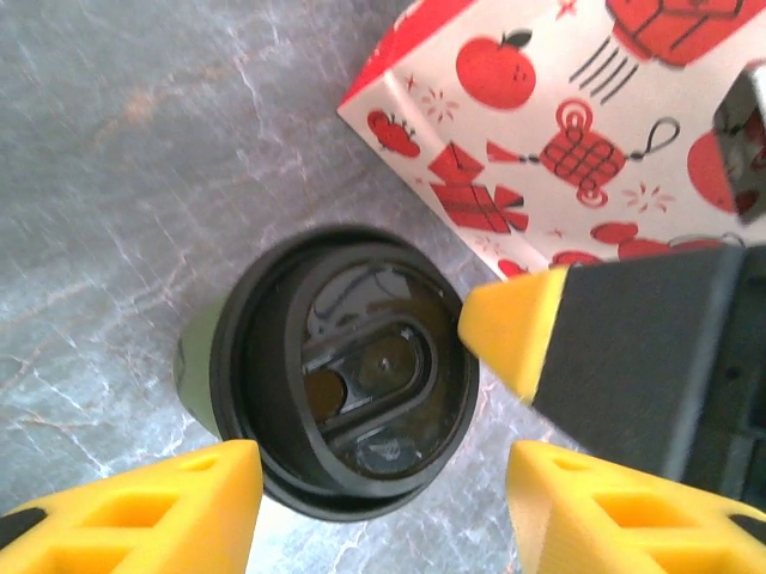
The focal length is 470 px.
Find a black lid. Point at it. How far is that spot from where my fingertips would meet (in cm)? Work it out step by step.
Where the fingertips would meet: pixel (383, 462), depth ≈ 9.4 cm
Black lid: pixel (344, 370), depth ≈ 13.5 cm
Forward = object depth - fingertip depth = 13.5 - 9.4 = 4.1 cm
Right of the fingertips ≈ -1.1 cm
Down from the fingertips ≈ -1.1 cm
Straight-line distance = √(forward² + right² + down²) = √(4.1² + (-1.1)² + (-1.1)²) = 4.4 cm
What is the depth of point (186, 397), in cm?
21.2
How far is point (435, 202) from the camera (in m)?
0.32
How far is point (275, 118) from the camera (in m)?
0.27
